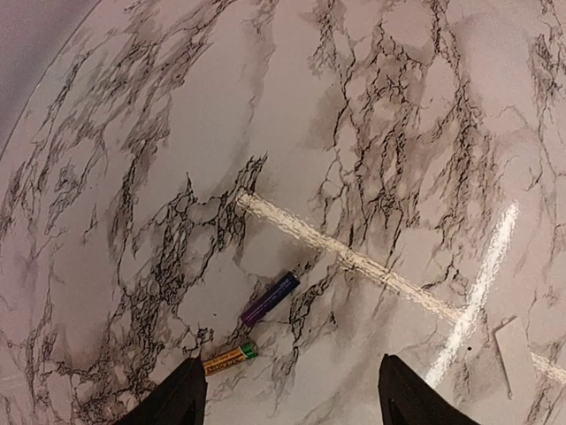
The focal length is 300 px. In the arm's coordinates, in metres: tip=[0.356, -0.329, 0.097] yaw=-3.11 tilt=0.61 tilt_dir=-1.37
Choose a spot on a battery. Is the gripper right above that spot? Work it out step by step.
Battery: pixel (289, 282)
Going straight down, the gripper lands at: (309, 328)
Gap right in the picture ≈ -0.010 m
Gap up in the picture ≈ 0.029 m
Picture right, in the arm's axes = (cos(yaw), sin(yaw)) = (cos(-3.11), sin(-3.11)) = (-1.000, -0.032)
Picture up, in the arm's axes = (-sin(yaw), cos(yaw)) = (0.032, -1.000)
Move = gap right × picture right + gap up × picture up = -0.010 × (-1.000, -0.032) + 0.029 × (0.032, -1.000) = (0.011, -0.029) m
Target = tip + move = (0.356, -0.329) + (0.011, -0.029) = (0.367, -0.358) m
Length of the move = √(0.011² + (-0.029)²) = 0.031 m
Lined up (within 0.02 m)? 0.031 ≥ 0.02, so no
